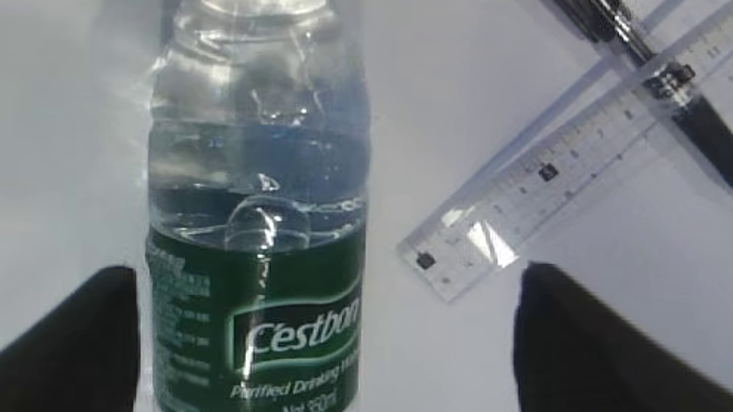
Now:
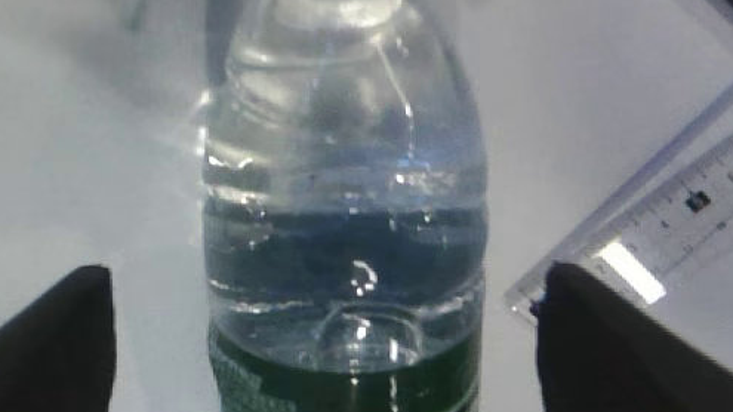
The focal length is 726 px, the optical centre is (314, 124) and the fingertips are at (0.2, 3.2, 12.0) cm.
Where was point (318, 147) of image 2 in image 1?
[241, 78]
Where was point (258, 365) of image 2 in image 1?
[182, 249]
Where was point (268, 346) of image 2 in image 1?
[191, 233]
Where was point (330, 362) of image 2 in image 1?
[238, 244]
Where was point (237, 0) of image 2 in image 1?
out of view
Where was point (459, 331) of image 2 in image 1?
[343, 230]
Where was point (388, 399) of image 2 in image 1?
[282, 277]
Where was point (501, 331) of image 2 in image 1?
[389, 274]
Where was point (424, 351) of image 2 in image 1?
[312, 243]
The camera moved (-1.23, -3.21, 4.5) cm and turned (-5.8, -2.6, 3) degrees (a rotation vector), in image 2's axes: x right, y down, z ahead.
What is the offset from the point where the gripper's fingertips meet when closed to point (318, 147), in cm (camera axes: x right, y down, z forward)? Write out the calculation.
Match in image 1: (241, 78)
Lens distortion: small
With the camera's turn undone = (241, 78) rotated by (5.8, 2.6, -3) degrees = (269, 7)
Disparity in y = 7 − 147 = -140 px
Pixels from centre = 7 − 124 = -117 px
Depth = (focal length × move down − pixels from centre × move ahead) / disparity = (726 × (-3.21) − (-117) × 4.5) / (-140) = (-2330.46 − (-526.5)) / (-140) = -1803.96 / (-140) = 12.9 cm
Right of the camera = (x − centre x) × depth / focal length = (318 − 314) × 12.9 / 726 = 0.1 cm
Down from the camera = (y − centre y) × depth / focal length = (147 − 124) × 12.9 / 726 = 0.4 cm
From the fingertips = (right, down, depth) − fingertips = (0.1, 0.4, 12.9) − (0.2, 3.2, 12.0) = (-0.1, -2.8, 0.9) cm
Would closing now pinch that exact spot? no
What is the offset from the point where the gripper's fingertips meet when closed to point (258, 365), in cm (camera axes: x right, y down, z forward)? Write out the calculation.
Match in image 1: (182, 249)
Lens distortion: small
With the camera's turn undone = (182, 249) rotated by (5.8, 2.6, -3) degrees = (222, 180)
Disparity in y = 180 − 365 = -185 px
Pixels from centre = 180 − 124 = 56 px
Depth = (focal length × move down − pixels from centre × move ahead) / disparity = (726 × (-3.21) − 56 × 4.5) / (-185) = (-2330.46 − 252) / (-185) = -2582.46 / (-185) = 14.0 cm
Right of the camera = (x − centre x) × depth / focal length = (258 − 314) × 14.0 / 726 = -1.1 cm
Down from the camera = (y − centre y) × depth / focal length = (365 − 124) × 14.0 / 726 = 4.6 cm
From the fingertips = (right, down, depth) − fingertips = (-1.1, 4.6, 14.0) − (0.2, 3.2, 12.0) = (-1.3, 1.4, 2.0) cm
Would closing now pinch that exact spot? no
